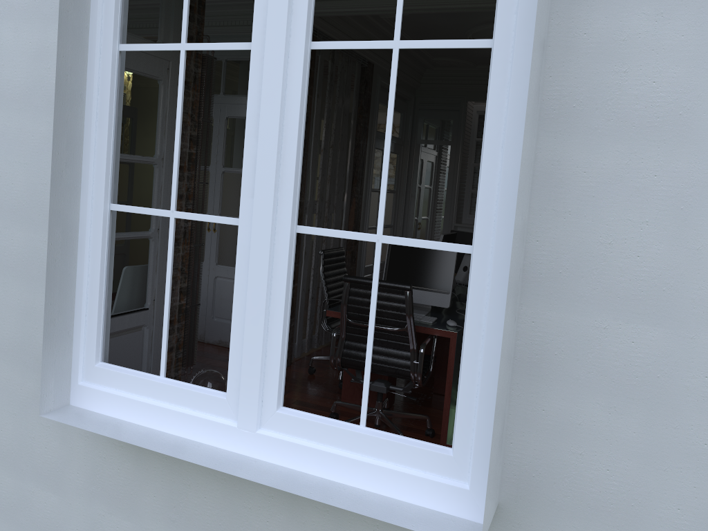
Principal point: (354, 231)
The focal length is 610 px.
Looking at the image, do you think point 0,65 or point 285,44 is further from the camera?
point 0,65

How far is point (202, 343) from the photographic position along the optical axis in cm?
561

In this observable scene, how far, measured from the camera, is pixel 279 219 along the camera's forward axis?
1.85 m

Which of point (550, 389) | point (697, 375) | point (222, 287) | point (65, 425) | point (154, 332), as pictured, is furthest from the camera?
point (222, 287)

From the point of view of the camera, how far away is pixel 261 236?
186 centimetres

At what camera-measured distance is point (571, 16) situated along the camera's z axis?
63.9 inches

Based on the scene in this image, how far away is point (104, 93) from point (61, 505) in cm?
161

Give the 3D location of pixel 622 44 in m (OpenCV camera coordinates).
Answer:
(0.69, -0.48, 1.58)

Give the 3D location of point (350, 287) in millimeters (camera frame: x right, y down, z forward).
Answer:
(-18, 332, 3630)

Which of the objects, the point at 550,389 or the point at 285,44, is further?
the point at 285,44

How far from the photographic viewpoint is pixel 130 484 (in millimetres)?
2271

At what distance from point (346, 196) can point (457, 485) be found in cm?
446

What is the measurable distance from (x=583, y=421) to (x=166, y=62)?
9.68 ft

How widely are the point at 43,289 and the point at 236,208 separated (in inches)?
122

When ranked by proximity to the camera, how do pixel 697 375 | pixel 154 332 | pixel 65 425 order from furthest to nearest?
1. pixel 154 332
2. pixel 65 425
3. pixel 697 375

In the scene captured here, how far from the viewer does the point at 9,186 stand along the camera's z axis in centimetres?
246

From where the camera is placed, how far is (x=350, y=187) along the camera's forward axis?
6.04 m

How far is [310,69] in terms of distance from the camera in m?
4.93

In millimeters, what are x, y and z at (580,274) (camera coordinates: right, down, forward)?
(606, 117, 1638)

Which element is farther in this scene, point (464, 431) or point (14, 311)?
point (14, 311)

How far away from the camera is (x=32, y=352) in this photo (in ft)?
8.03

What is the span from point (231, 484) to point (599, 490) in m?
1.18

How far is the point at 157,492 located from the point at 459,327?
2110 millimetres
